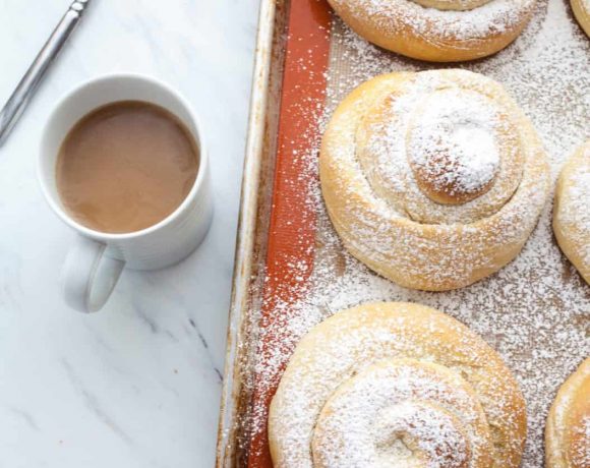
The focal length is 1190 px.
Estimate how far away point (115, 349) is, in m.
0.670
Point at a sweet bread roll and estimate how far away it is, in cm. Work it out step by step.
Pixel: (433, 176)
Opposite edges: (328, 127), (535, 223)
Size in the image = √((535 − 328)² + (223 − 127)²) = 228 px
True size ≈ 11.7 cm
Distance = focal length × true size / size in the image = 1190 × 11.7 / 228 = 61.1 cm
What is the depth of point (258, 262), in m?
0.630
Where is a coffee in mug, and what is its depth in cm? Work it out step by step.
Pixel: (125, 167)
Opposite edges: (61, 199), (190, 134)
Size in the image = √((190 − 61)² + (199 − 134)²) = 144 px
True size ≈ 7.5 cm
Distance = focal length × true size / size in the image = 1190 × 7.5 / 144 = 62.0 cm
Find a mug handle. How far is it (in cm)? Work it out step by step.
Pixel: (90, 275)
Opposite edges: (85, 312), (93, 240)
Size in the image = √((93 − 85)² + (312 − 240)²) = 72 px
True size ≈ 3.6 cm
Distance = focal length × true size / size in the image = 1190 × 3.6 / 72 = 59.5 cm
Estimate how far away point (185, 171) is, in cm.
62.1
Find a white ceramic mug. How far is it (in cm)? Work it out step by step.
Pixel: (126, 247)
Opposite edges: (102, 306), (122, 74)
Size in the image = √((122 − 102)² + (306 − 74)²) = 233 px
True size ≈ 11.9 cm
Distance = focal length × true size / size in the image = 1190 × 11.9 / 233 = 60.8 cm
